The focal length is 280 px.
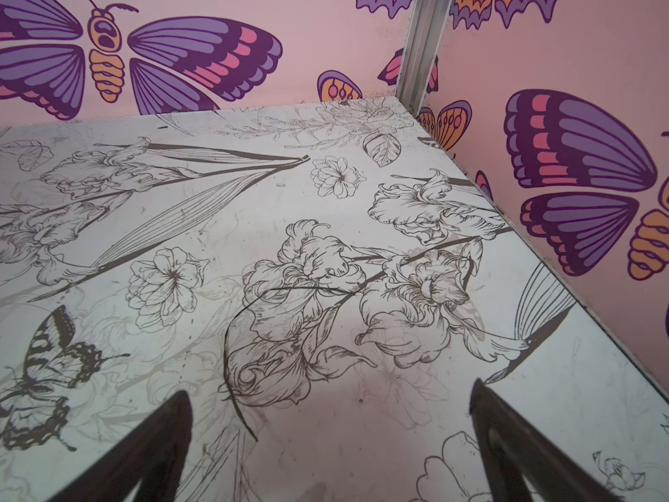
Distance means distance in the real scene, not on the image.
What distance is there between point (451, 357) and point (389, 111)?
31.9 cm

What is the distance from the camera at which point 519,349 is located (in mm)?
194

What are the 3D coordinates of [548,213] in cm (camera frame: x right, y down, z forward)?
(21.9, -3.7, 29.2)

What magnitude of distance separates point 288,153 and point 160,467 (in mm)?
281

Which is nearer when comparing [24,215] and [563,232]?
[24,215]

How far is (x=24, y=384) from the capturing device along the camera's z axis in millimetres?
159

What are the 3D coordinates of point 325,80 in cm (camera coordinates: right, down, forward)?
(-1.4, -23.6, 41.3)

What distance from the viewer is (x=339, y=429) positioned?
0.158 meters

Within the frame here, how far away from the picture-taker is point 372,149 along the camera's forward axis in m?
0.328

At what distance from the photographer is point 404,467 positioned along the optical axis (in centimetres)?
15.0

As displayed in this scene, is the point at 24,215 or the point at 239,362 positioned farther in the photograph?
the point at 24,215

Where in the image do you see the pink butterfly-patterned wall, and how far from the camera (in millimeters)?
(588, 65), 236 millimeters

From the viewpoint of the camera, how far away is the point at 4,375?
161mm

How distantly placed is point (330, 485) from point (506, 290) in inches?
6.97

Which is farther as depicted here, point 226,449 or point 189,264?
point 189,264

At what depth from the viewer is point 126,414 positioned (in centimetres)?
15.4

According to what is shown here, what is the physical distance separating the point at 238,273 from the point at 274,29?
311mm

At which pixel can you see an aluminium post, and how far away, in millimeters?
[418, 53], 407 millimeters

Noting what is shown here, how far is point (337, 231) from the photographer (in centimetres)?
24.7
